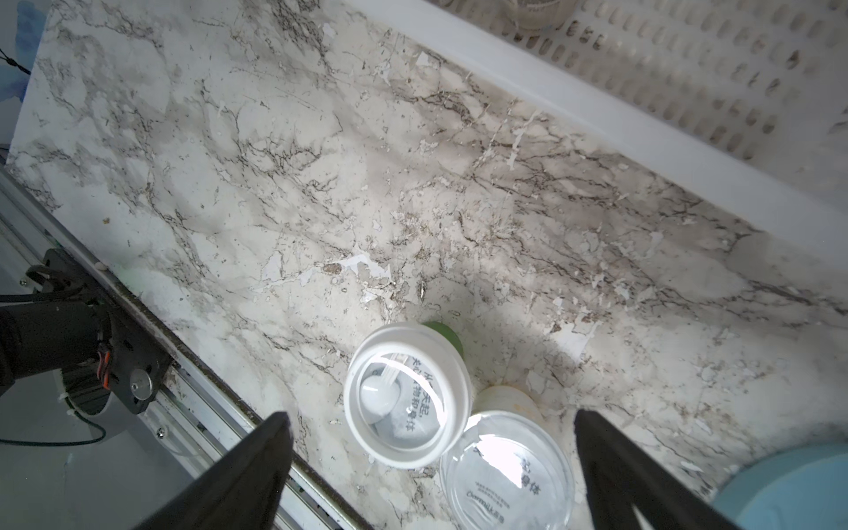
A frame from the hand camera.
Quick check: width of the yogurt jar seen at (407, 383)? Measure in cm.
around 7 cm
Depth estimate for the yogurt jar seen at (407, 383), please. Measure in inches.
around 6 in
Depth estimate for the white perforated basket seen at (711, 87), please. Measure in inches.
around 7 in
